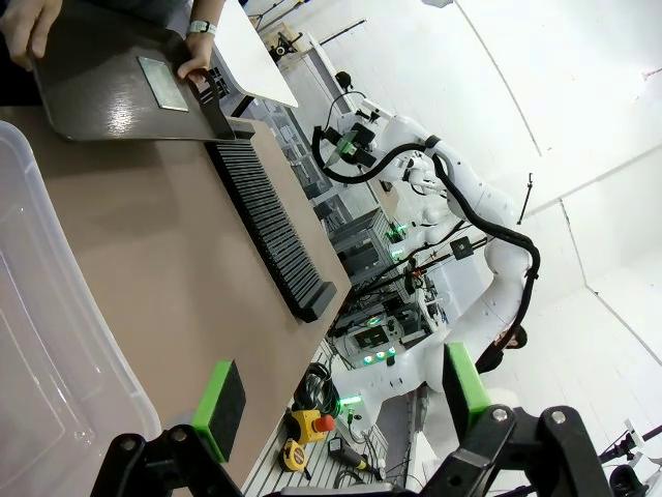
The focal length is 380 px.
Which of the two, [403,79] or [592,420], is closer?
[592,420]

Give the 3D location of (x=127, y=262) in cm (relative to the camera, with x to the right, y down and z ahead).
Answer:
(-26.9, 1.1, 44.4)

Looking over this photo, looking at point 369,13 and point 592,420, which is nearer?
point 592,420

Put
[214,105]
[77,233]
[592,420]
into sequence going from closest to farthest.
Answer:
[77,233] < [214,105] < [592,420]

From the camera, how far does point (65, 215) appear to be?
0.374 metres

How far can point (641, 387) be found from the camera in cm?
216.7

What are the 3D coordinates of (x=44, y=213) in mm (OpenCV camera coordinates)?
(-248, -35, 256)

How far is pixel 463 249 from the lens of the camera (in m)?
2.317

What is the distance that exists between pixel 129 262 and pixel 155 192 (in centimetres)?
14.9

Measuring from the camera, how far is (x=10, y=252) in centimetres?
27.8

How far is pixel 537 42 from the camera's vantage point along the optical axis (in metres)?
3.301

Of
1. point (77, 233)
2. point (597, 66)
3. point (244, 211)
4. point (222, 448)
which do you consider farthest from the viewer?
point (597, 66)

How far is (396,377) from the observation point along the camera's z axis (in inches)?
38.09

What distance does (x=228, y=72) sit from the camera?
1.054 m

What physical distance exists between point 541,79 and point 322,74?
2.514 m

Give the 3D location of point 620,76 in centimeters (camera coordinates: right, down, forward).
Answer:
(338.7, -209.0, 308.0)

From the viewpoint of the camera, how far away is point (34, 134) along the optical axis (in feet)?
1.162

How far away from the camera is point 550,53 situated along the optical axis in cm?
329.3

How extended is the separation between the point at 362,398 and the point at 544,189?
154.96 inches

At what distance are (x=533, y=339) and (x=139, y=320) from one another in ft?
14.194

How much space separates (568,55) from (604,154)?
123.9cm

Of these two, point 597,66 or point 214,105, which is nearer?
point 214,105

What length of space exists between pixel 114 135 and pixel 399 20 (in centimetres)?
422.2
